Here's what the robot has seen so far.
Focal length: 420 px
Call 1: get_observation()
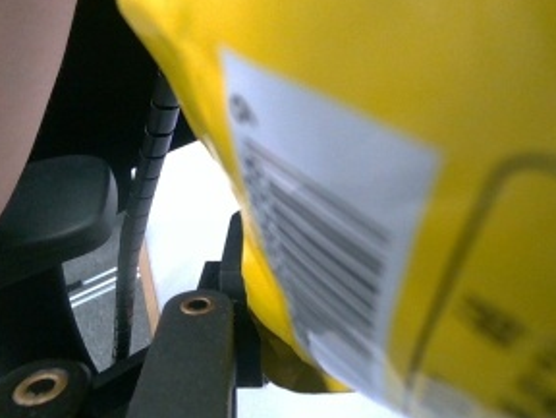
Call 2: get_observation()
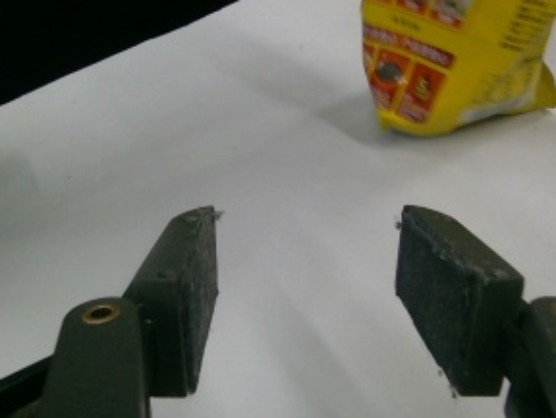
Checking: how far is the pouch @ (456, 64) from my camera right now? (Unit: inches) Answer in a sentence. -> By my estimate, the pouch @ (456, 64) is 7.1in from the camera.
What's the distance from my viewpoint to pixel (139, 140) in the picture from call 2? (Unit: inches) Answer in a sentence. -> The z-distance from the camera to pixel (139, 140) in the picture from call 2 is 10.6in.
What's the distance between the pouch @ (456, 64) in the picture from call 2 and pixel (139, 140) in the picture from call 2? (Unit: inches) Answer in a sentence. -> The distance separating the pouch @ (456, 64) in the picture from call 2 and pixel (139, 140) in the picture from call 2 is roughly 7.4in.
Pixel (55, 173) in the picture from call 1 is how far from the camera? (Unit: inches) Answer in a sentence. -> Pixel (55, 173) in the picture from call 1 is at a depth of 9.9in.
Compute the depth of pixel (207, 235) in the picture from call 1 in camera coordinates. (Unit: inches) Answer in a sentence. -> The camera sees pixel (207, 235) in the picture from call 1 at a depth of 11.2in.
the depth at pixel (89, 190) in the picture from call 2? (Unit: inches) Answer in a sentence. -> The distance from the camera to pixel (89, 190) in the picture from call 2 is 9.6in.
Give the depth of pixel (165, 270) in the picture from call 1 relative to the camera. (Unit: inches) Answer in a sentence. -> The estimated depth of pixel (165, 270) in the picture from call 1 from the camera is 10.7in.
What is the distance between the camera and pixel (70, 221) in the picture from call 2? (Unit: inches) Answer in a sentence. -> The range from the camera to pixel (70, 221) in the picture from call 2 is 9.0in.
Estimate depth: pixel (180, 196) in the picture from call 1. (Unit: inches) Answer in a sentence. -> The depth of pixel (180, 196) in the picture from call 1 is 12.6in.
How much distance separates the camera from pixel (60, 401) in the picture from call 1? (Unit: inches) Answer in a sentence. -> The depth of pixel (60, 401) in the picture from call 1 is 2.5in.
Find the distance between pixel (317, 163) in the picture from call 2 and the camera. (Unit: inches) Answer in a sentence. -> The range from the camera to pixel (317, 163) in the picture from call 2 is 8.9in.
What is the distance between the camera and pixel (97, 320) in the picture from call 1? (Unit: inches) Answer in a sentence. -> Pixel (97, 320) in the picture from call 1 has a depth from the camera of 47.2in.
